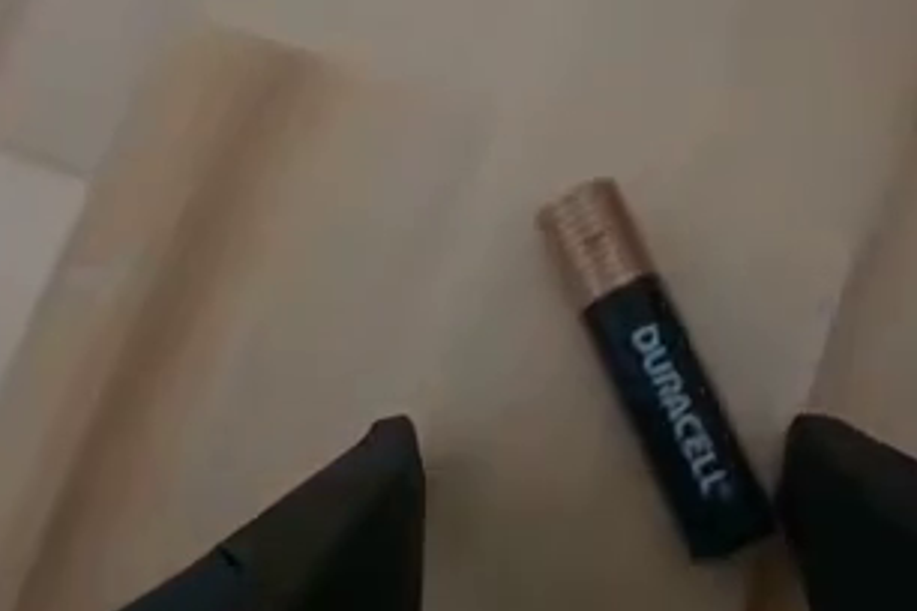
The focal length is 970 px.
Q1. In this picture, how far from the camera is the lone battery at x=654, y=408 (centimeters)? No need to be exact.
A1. It's roughly 11 centimeters from the lens.

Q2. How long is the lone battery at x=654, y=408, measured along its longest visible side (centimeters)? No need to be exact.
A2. It measures roughly 4 centimeters.

